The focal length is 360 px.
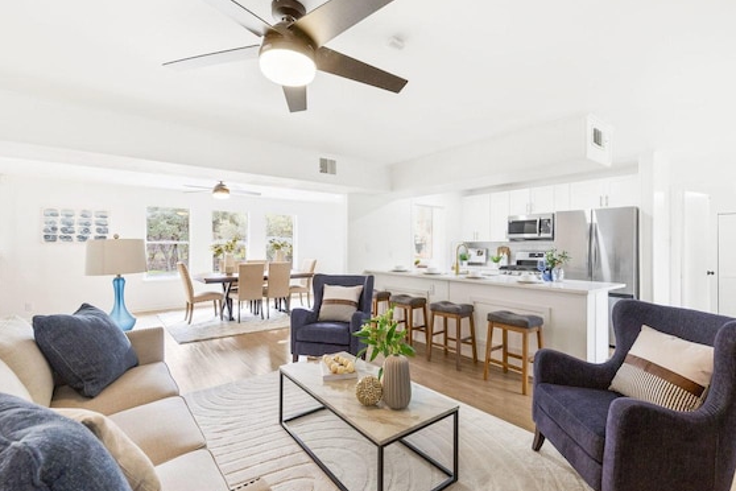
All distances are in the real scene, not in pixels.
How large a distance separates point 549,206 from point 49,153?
238 inches

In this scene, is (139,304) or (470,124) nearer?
(470,124)

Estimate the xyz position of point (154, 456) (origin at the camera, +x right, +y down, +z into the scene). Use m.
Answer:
(-0.83, 0.83, 1.43)

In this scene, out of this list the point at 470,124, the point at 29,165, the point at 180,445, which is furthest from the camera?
the point at 29,165

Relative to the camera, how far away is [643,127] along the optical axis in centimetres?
331

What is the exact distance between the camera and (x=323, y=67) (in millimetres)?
1869

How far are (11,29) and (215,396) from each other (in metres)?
2.71

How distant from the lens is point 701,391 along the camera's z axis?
153 centimetres

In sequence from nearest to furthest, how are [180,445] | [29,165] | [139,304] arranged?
[180,445] < [29,165] < [139,304]

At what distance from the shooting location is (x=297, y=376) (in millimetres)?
2309

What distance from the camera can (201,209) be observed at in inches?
283

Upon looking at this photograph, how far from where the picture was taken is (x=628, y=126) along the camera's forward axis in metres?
3.31

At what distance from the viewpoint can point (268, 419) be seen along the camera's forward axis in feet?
8.40

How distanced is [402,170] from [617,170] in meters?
2.92

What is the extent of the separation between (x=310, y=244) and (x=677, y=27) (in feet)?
24.5

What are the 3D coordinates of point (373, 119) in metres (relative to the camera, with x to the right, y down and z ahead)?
(0.06, -1.19, 3.35)

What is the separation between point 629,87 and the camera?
2564mm

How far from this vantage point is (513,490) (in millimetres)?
1808

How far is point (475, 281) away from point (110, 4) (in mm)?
3598

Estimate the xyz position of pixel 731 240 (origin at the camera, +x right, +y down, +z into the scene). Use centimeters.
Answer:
(454, -6, 432)

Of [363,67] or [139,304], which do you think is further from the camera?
[139,304]

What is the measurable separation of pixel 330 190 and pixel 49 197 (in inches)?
183

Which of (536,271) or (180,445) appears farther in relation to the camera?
(536,271)
